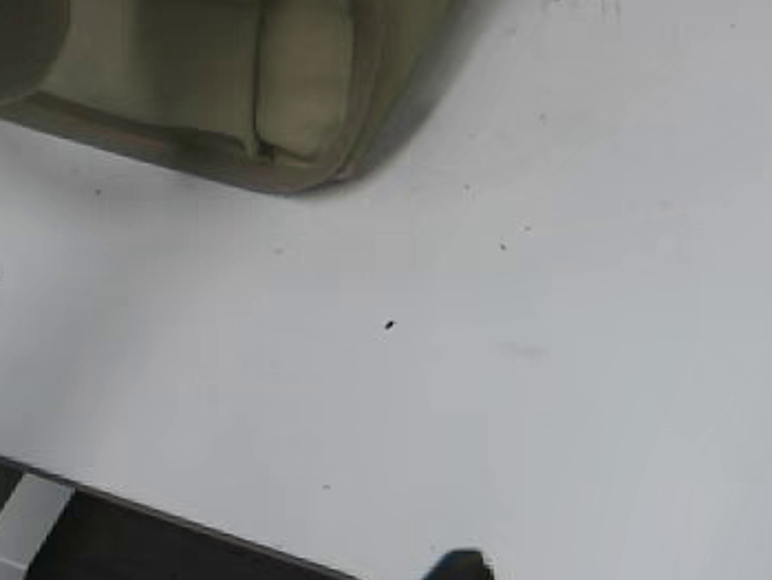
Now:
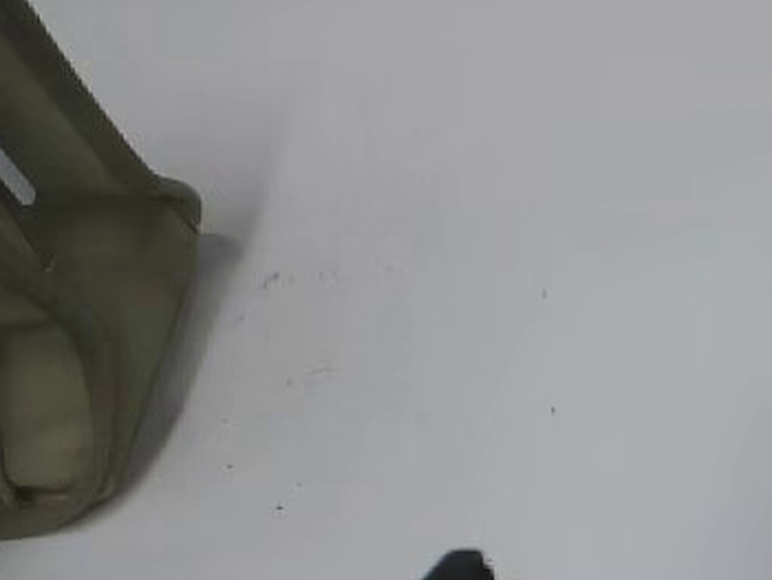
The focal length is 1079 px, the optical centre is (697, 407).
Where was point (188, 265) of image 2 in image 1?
out of view
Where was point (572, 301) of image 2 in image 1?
out of view
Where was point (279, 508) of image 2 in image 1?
[501, 245]
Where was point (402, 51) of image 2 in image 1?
out of view
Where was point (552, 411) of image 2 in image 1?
out of view
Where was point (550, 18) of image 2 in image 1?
out of view
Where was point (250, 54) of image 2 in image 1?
out of view
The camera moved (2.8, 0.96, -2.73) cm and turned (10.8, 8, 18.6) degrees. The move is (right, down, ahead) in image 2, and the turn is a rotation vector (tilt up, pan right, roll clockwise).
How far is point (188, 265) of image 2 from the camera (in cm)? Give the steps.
In image 1: out of view, so can't triangulate
Depth ≈ 44.9 cm
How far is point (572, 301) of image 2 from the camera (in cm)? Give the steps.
In image 1: out of view, so can't triangulate
Depth ≈ 43.9 cm
